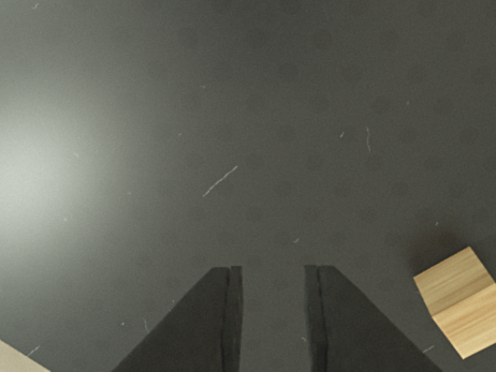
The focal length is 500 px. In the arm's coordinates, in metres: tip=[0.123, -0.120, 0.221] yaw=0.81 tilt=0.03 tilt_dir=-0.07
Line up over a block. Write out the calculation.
Block: at (467, 302)
Where the gripper would land: (264, 95)
Offset right in the picture ≈ 0.095 m
Offset up in the picture ≈ -0.095 m
Picture right, in the arm's axes = (cos(yaw), sin(yaw)) = (cos(0.81), sin(0.81)) = (0.689, 0.724)
Picture up, in the arm's axes = (-sin(yaw), cos(yaw)) = (-0.724, 0.689)
Move = offset right · picture right + offset up · picture up = 0.095 · (0.689, 0.724) + (-0.095) · (-0.724, 0.689) = (0.134, 0.003) m
New position = tip + move = (0.123, -0.120) + (0.134, 0.003) = (0.257, -0.117) m
Length of the move = √(0.134² + 0.003²) = 0.134 m
Lined up before the move (within 0.02 m)? 0.134 ≥ 0.02, so no
